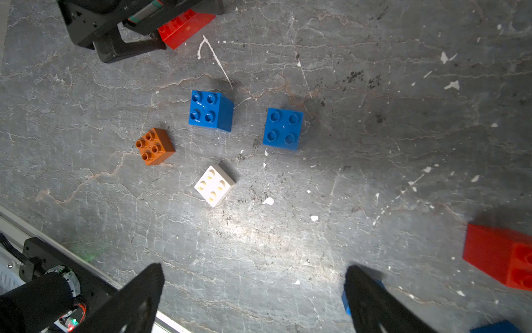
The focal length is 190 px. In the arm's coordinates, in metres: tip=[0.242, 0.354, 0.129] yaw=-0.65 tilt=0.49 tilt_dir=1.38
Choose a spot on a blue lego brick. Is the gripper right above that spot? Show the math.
Blue lego brick: pixel (211, 106)
Where the gripper would land: (282, 213)
Gap right in the picture ≈ -0.065 m
Gap up in the picture ≈ 0.102 m
Picture right, in the arm's axes = (cos(yaw), sin(yaw)) = (cos(-0.65), sin(-0.65)) = (0.796, -0.605)
Picture up, in the arm's axes = (-sin(yaw), cos(yaw)) = (0.605, 0.796)
Move = gap right * picture right + gap up * picture up = -0.065 * (0.796, -0.605) + 0.102 * (0.605, 0.796) = (0.010, 0.121) m
Goal = tip + move = (0.242, 0.354) + (0.010, 0.121) = (0.252, 0.475) m
Length of the move = sqrt(0.010^2 + 0.121^2) = 0.121 m
Lined up (within 0.02 m)? 0.121 >= 0.02, so no
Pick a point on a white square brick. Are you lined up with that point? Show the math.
White square brick: pixel (215, 184)
Where the gripper would land: (282, 213)
Gap right in the picture ≈ -0.071 m
Gap up in the picture ≈ 0.029 m
Picture right, in the arm's axes = (cos(yaw), sin(yaw)) = (cos(-0.65), sin(-0.65)) = (0.796, -0.605)
Picture up, in the arm's axes = (-sin(yaw), cos(yaw)) = (0.605, 0.796)
Move = gap right * picture right + gap up * picture up = -0.071 * (0.796, -0.605) + 0.029 * (0.605, 0.796) = (-0.039, 0.066) m
Goal = tip + move = (0.242, 0.354) + (-0.039, 0.066) = (0.203, 0.420) m
Length of the move = sqrt((-0.039)^2 + 0.066^2) = 0.077 m
Lined up (within 0.02 m)? 0.077 >= 0.02, so no
